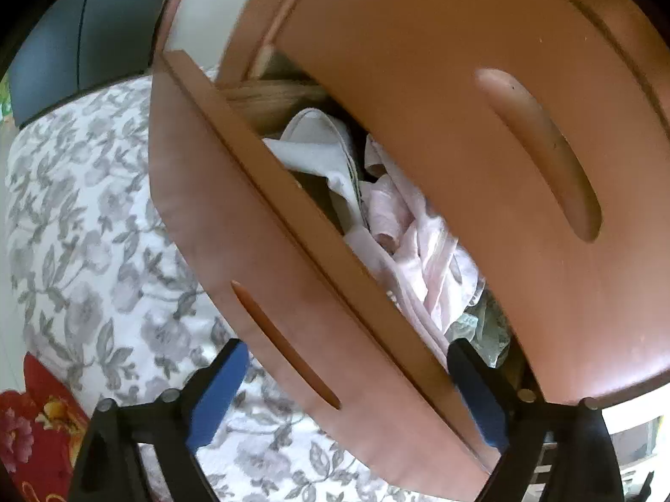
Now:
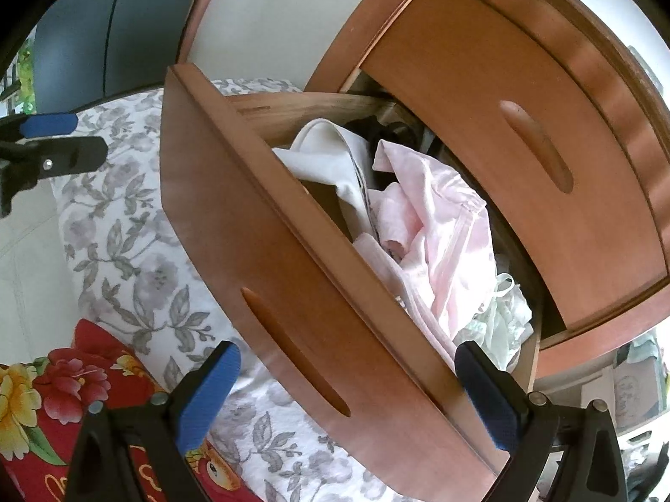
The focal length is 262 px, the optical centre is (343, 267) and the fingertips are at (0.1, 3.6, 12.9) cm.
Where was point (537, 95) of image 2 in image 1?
[545, 62]
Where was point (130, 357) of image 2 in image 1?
[55, 403]
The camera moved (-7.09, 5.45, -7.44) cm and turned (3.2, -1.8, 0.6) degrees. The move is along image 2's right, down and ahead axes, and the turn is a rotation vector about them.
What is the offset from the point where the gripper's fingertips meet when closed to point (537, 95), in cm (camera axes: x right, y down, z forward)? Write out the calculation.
In image 1: (545, 62)
Lens distortion: too large to triangulate
Depth by eye: about 14.0 cm
Right of the camera: about 16.7 cm
Down from the camera: about -14.8 cm
From the fingertips = (right, down, depth) - fingertips = (16.7, -14.8, 14.0) - (0.1, 3.6, 12.9) = (16.6, -18.4, 1.1) cm
Between the fingers? no
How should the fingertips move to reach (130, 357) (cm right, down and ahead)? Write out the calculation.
In image 1: (55, 403)
Lens distortion: too large to triangulate
Depth by eye: about 17.2 cm
Right of the camera: about -19.8 cm
Down from the camera: about 8.4 cm
From the fingertips = (right, down, depth) - fingertips = (-19.8, 8.4, 17.2) - (0.1, 3.6, 12.9) = (-19.9, 4.8, 4.3) cm
Between the fingers? no
